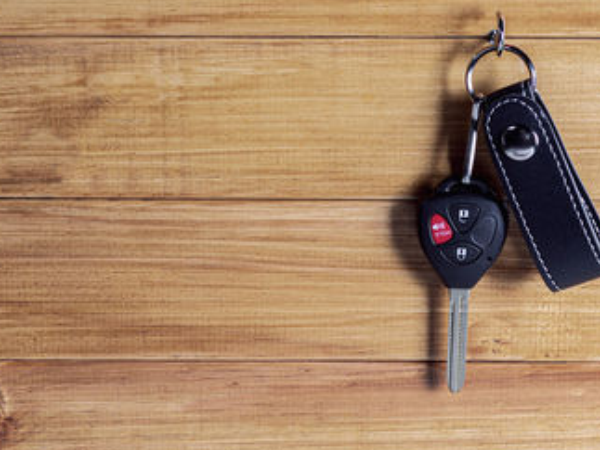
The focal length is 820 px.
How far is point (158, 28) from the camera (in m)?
0.318
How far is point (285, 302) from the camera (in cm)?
32.6
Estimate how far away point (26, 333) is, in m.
0.328
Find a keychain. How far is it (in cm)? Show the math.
Location: (528, 198)
Endpoints: (457, 391), (502, 19)
Span in the image = sqrt((502 - 457)**2 + (391 - 19)**2) = 375 px
Real span ~ 14.1 cm
Distance from the camera = focal length * real span / span in the image = 820 * 14.1 / 375 = 30.8 cm
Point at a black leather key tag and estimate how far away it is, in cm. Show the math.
Location: (545, 190)
Endpoints: (502, 90), (586, 281)
Span in the image = sqrt((586 - 502)**2 + (281 - 90)**2) = 209 px
Real span ~ 7.8 cm
Distance from the camera = focal length * real span / span in the image = 820 * 7.8 / 209 = 30.6 cm
